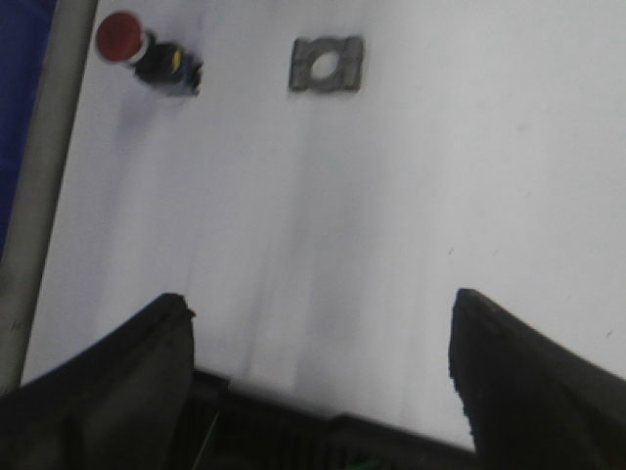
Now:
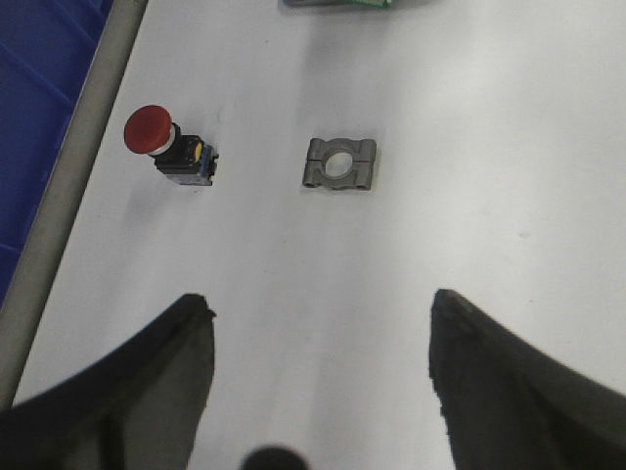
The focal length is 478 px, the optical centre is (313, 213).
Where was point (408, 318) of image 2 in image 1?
[394, 220]
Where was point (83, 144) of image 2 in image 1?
[68, 59]
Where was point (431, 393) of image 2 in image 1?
[416, 290]
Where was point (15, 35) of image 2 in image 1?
out of view
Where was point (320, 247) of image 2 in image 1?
[307, 153]
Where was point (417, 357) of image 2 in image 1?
[402, 257]
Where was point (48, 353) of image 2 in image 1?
[59, 267]
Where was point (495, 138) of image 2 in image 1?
[490, 25]
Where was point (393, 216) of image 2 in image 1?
[381, 118]
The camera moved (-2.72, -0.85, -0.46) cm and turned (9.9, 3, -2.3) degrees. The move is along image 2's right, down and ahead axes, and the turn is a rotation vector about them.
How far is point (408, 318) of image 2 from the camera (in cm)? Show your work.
Same point in image 1: (394, 220)
Lens distortion: small
Corrected for the turn = (394, 220) rotated by (-9.9, -3, 2.3) degrees = (368, 306)
Shift in x = 368 - 408 = -40 px
Pixels from centre = 368 - 313 = 55 px
Depth = (focal length · move right - pixels from centre · move ahead) / shift = (478 · (-2.72) - 55 · (-0.46)) / (-40) = (-1300.16 - (-25.3)) / (-40) = -1274.86 / (-40) = 31.9 cm
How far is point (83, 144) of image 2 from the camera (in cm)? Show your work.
Same point in image 1: (68, 59)
Lens distortion: small
Corrected for the turn = (68, 59) rotated by (-9.9, -3, 2.3) degrees = (51, 133)
Shift in x = 51 - 83 = -32 px
Pixels from centre = 51 - 313 = -262 px
Depth = (focal length · move right - pixels from centre · move ahead) / shift = (478 · (-2.72) - (-262) · (-0.46)) / (-32) = (-1300.16 - 120.52) / (-32) = -1420.68 / (-32) = 44.4 cm
